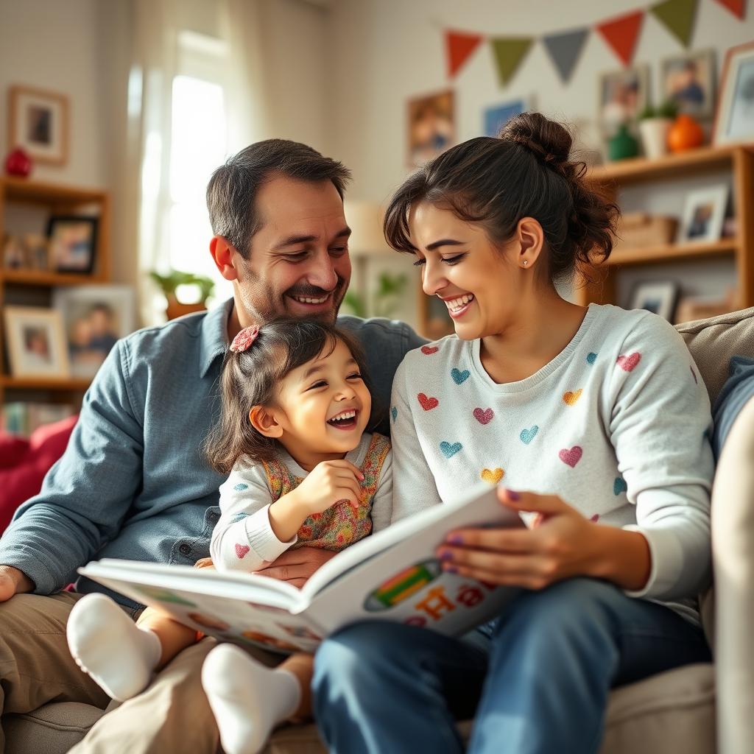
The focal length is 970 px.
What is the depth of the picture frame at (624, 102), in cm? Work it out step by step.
Edges: (608, 71), (608, 138)
Physical size: about 31.1 cm
Size in pixels = 138 - 71 = 67 px
Distance = focal length * physical size / size in pixels = 970 * 31.1 / 67 = 450.3 cm
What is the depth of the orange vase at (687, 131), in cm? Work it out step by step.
Edges: (683, 114), (683, 152)
Physical size: about 16.5 cm
Size in pixels = 152 - 114 = 38 px
Distance = focal length * physical size / size in pixels = 970 * 16.5 / 38 = 421.2 cm
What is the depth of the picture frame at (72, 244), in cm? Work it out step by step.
Edges: (72, 214), (72, 273)
Physical size: about 28.7 cm
Size in pixels = 273 - 214 = 59 px
Distance = focal length * physical size / size in pixels = 970 * 28.7 / 59 = 471.8 cm
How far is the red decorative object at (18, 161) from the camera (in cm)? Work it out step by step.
Edges: (18, 147), (18, 178)
Physical size: about 14.0 cm
Size in pixels = 178 - 147 = 31 px
Distance = focal length * physical size / size in pixels = 970 * 14.0 / 31 = 438.1 cm
